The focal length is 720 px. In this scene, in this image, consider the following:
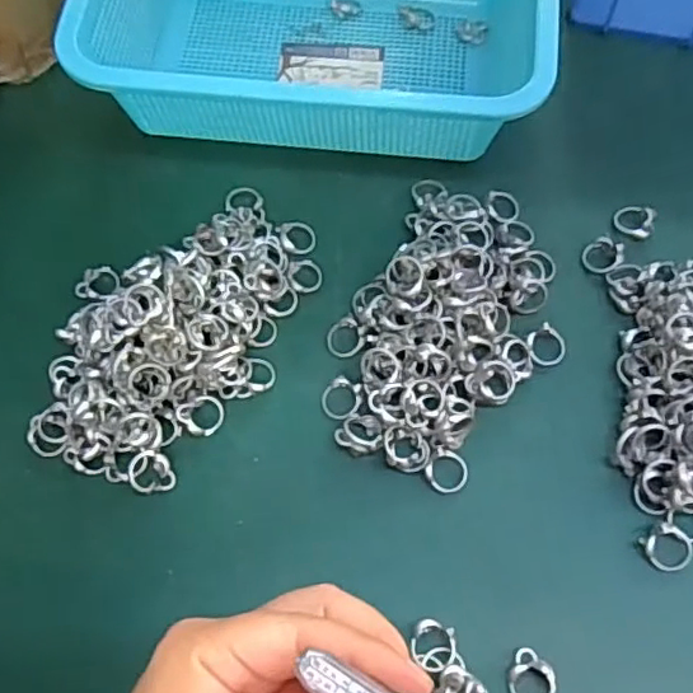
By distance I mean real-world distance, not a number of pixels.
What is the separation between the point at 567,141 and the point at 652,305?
0.429ft

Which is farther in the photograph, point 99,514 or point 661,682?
point 99,514

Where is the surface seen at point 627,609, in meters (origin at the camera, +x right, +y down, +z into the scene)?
(0.131, 0.123, 0.328)

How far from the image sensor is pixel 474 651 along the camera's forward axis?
1.046ft

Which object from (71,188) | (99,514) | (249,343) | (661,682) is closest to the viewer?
(661,682)

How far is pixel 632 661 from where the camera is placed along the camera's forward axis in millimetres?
319

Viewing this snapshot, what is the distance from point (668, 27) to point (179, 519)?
439mm

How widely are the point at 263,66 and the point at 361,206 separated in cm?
12.4

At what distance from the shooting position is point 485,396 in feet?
1.200

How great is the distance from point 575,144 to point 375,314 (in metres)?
0.185

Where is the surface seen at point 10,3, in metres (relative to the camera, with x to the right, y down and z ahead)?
(-0.200, -0.204, 0.439)

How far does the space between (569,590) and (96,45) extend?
0.386 meters

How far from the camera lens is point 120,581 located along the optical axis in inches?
13.31

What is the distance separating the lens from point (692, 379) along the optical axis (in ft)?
1.200

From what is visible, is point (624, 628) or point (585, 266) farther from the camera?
point (585, 266)

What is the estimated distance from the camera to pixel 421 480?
35.5cm

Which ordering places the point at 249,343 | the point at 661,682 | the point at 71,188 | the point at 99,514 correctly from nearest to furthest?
the point at 661,682 < the point at 99,514 < the point at 249,343 < the point at 71,188

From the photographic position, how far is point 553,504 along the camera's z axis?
1.152 feet

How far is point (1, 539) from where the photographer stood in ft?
1.143

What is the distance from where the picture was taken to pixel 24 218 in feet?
1.418

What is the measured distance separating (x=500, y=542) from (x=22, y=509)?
237 millimetres

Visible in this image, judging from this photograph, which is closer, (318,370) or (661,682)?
(661,682)

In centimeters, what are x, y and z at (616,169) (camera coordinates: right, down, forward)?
(16.8, -10.9, 45.4)
